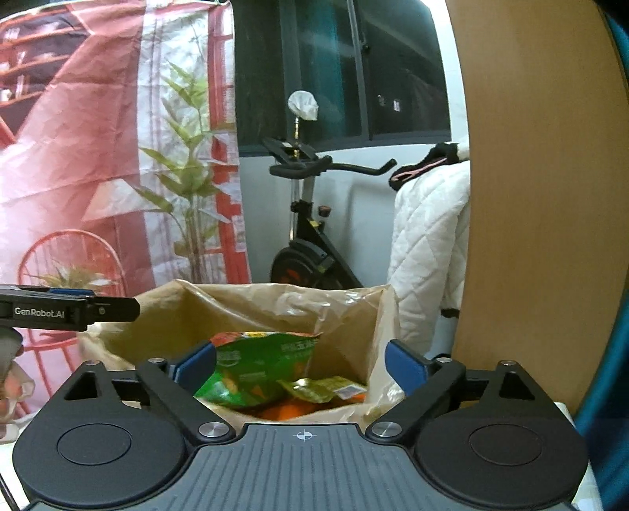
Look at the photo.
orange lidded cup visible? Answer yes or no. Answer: No
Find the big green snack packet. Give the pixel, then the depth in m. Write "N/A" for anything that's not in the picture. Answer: <256, 370>, 0.290m
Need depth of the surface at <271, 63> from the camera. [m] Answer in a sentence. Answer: The picture puts the surface at <271, 63> at a depth of 1.587m.
